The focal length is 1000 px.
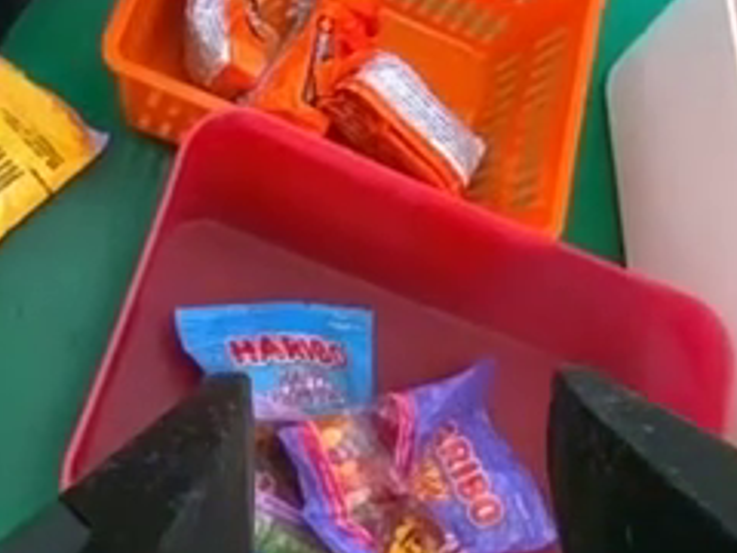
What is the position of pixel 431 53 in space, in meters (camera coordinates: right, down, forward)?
(0.023, -0.086, 0.386)

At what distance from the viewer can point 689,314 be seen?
1.059ft

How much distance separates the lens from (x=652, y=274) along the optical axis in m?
0.378

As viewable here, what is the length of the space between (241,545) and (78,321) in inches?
9.10

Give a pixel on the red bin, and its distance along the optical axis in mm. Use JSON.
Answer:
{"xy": [394, 391], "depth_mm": 344}

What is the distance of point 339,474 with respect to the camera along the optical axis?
0.995 feet

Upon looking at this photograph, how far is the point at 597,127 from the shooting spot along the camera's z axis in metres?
0.413

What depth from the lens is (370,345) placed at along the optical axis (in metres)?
0.342

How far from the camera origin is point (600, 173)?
0.407m

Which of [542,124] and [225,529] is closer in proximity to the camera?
[225,529]

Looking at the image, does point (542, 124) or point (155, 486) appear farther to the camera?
point (542, 124)

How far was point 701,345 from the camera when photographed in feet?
1.066

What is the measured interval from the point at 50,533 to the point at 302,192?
0.244 m

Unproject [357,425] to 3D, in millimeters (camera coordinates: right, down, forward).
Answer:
(-4, 46, 311)

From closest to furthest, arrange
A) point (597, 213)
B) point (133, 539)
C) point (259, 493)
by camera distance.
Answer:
1. point (133, 539)
2. point (259, 493)
3. point (597, 213)

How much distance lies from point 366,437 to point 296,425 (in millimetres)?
24

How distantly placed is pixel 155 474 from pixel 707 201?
30.4cm

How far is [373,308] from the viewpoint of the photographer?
0.349m
